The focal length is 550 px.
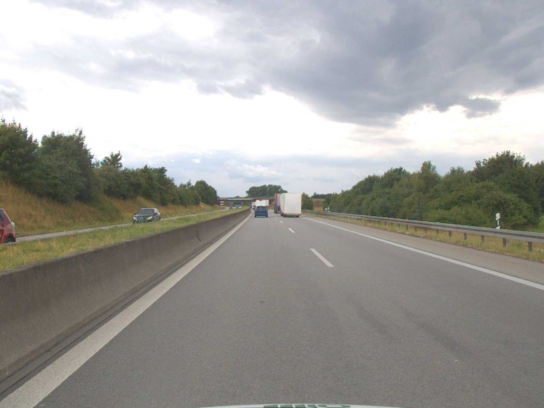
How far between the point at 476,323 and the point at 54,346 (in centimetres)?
511

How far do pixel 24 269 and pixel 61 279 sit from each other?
0.92 m

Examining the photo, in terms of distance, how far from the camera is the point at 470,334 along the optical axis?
647 cm

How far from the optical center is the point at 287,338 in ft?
20.5

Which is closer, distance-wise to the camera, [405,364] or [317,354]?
[405,364]

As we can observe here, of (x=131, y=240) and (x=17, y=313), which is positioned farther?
(x=131, y=240)

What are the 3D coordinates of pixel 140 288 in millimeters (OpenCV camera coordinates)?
(-2334, 1434, 9770)

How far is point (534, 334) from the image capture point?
6.52 meters

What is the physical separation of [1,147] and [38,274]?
5125 centimetres

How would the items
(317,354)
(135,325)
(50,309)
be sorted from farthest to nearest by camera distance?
1. (135,325)
2. (50,309)
3. (317,354)

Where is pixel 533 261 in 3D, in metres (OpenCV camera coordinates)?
(7.30, 1.53, 15.22)

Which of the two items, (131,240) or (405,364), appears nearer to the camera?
(405,364)

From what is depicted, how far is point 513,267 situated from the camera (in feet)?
45.2

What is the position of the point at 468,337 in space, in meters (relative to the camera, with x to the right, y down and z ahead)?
(2.30, 1.49, 6.41)

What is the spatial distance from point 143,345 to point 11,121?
53.6 metres

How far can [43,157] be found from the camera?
2137 inches

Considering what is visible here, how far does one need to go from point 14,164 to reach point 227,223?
27.0 meters

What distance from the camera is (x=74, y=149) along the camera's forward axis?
63283 millimetres

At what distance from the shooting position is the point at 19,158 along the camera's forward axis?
51816 mm

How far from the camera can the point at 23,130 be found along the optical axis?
53.2 metres

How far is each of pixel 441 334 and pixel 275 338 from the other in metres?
1.99

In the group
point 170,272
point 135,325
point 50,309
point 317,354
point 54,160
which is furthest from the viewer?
point 54,160

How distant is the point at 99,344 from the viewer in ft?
19.5
